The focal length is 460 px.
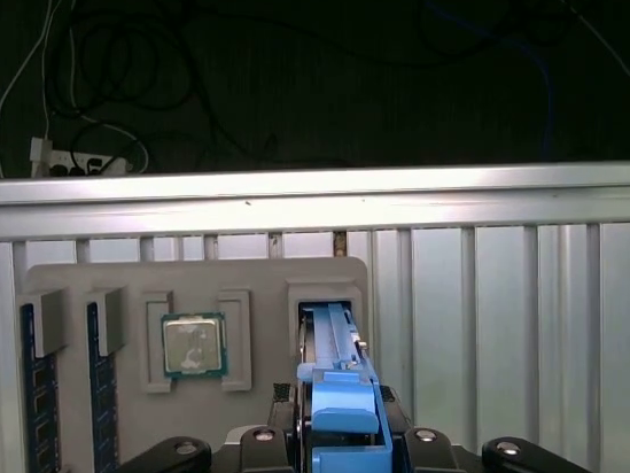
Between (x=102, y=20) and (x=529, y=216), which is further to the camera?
(x=102, y=20)

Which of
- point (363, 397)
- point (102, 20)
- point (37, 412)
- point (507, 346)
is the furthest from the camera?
point (102, 20)

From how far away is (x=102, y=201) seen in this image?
0.909 feet

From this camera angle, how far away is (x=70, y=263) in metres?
0.272

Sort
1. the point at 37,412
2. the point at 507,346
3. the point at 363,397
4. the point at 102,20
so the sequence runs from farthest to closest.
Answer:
the point at 102,20
the point at 507,346
the point at 37,412
the point at 363,397

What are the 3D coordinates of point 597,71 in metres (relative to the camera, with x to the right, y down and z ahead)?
(0.693, -0.405, 1.103)

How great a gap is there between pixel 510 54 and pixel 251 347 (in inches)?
43.12

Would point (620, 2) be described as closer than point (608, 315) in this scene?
No

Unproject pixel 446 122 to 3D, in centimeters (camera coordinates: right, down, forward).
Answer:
(32.2, -27.9, 110.4)

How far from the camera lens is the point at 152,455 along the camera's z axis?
0.101m

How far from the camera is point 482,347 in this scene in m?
0.287

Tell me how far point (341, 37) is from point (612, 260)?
950mm

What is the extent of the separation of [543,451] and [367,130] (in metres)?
1.045

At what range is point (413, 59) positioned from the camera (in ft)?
3.584

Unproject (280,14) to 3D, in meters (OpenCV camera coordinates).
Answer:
(-0.083, -0.537, 1.081)

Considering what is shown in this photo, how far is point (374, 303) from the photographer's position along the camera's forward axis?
28.4cm

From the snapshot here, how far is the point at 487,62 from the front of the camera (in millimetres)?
1096

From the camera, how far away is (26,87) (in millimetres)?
1093

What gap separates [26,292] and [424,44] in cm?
106.4

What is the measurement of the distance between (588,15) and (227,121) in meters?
0.915

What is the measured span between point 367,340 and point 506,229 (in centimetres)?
11.1

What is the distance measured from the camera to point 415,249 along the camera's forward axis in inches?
11.14

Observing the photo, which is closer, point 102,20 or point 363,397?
point 363,397
